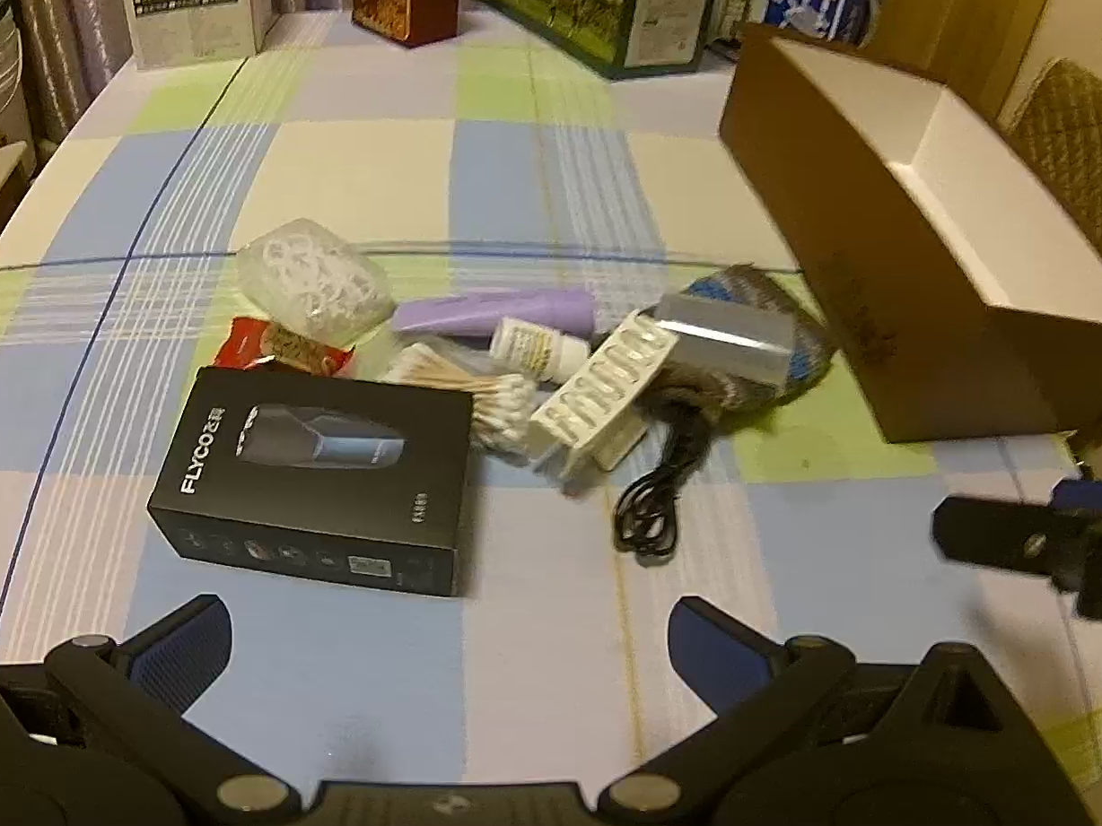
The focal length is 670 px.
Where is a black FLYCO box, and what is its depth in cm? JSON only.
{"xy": [300, 474], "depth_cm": 26.0}
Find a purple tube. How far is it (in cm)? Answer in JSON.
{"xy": [564, 308], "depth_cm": 34.8}
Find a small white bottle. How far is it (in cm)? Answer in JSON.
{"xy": [529, 349], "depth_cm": 33.2}
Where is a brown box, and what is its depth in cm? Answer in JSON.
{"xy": [973, 308], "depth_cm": 25.1}
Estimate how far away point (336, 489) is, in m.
0.257
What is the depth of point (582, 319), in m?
0.348
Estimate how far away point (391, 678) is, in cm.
25.7
